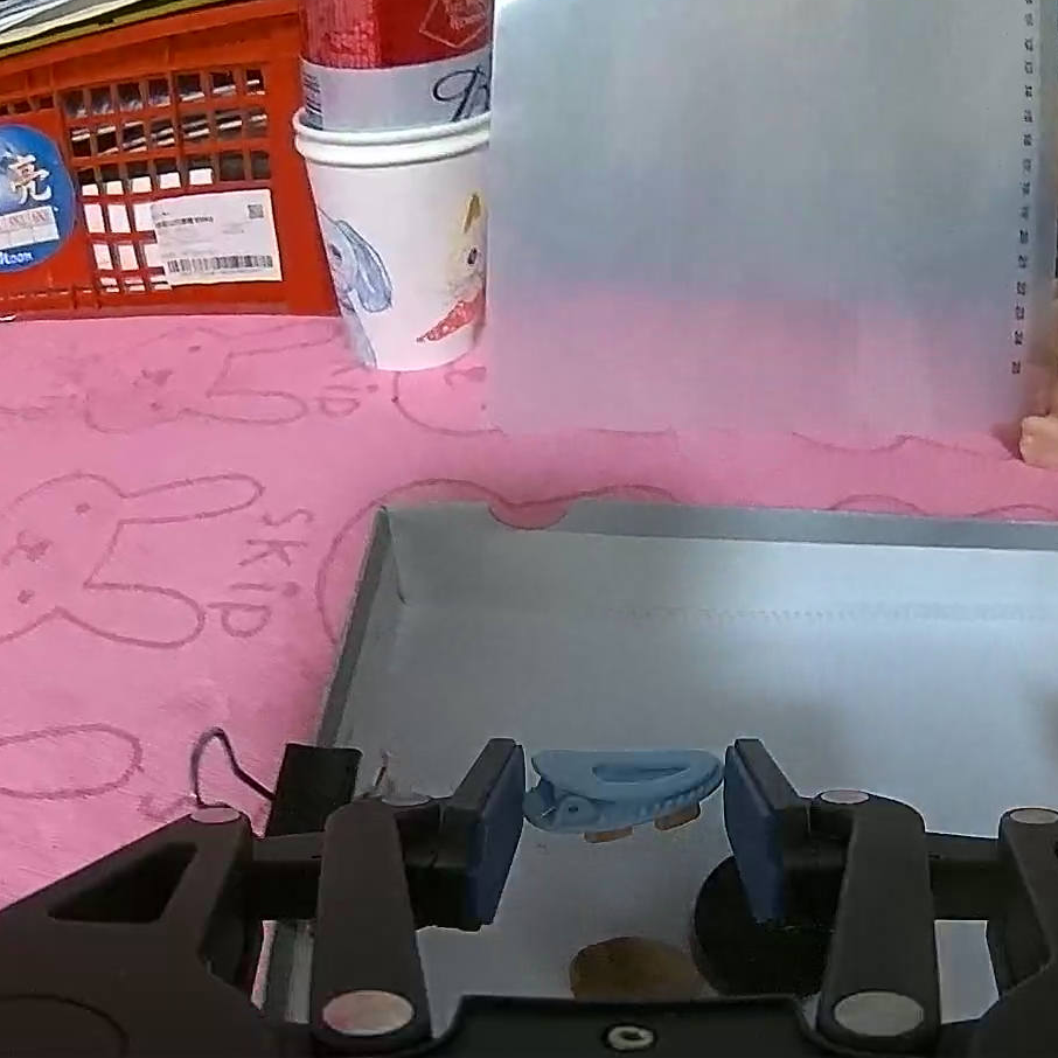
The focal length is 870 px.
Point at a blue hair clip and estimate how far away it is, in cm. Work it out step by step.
Position in the image: (624, 786)
Edge pixels: (622, 750), (623, 832)
Apparent size = √((623 - 622)² + (832 - 750)²) = 82 px
Real size ≈ 1.5 cm
Distance from the camera = focal length × real size / apparent size = 870 × 1.5 / 82 = 15.9 cm
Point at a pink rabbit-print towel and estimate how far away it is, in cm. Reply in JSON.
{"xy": [50, 572], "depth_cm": 22.9}
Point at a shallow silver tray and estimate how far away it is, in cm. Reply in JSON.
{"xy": [821, 529], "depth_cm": 22.4}
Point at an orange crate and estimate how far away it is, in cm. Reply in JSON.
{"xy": [27, 189], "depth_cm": 31.4}
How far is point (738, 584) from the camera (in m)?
0.227
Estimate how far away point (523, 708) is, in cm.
20.5
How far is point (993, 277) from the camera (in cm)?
31.1
